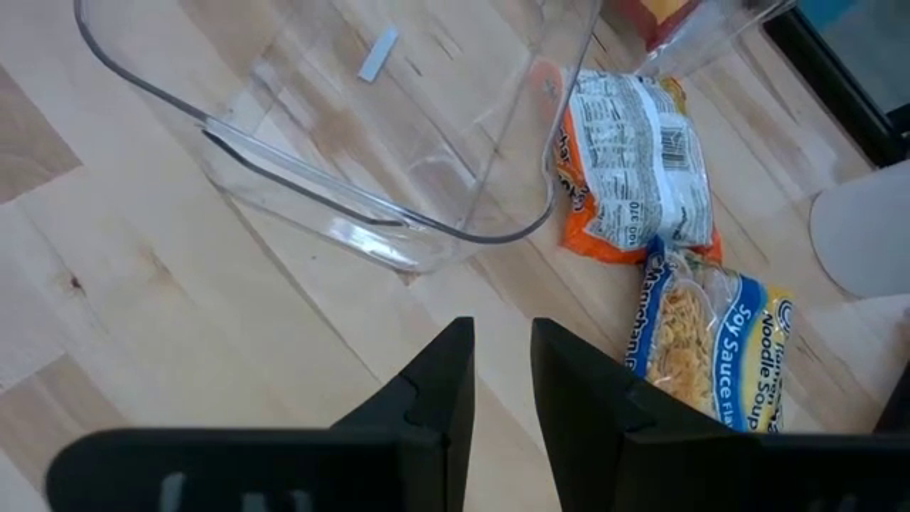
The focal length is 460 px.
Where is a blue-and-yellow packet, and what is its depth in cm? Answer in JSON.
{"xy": [713, 317], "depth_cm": 26.4}
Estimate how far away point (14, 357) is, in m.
0.20
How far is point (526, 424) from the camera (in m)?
0.26
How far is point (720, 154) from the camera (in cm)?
35.6
